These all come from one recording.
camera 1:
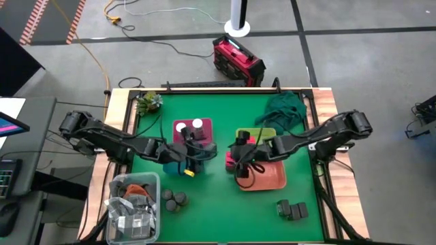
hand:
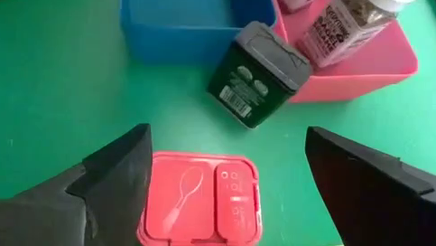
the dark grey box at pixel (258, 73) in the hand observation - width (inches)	2.1
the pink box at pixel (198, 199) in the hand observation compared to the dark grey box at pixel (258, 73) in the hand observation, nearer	pink box
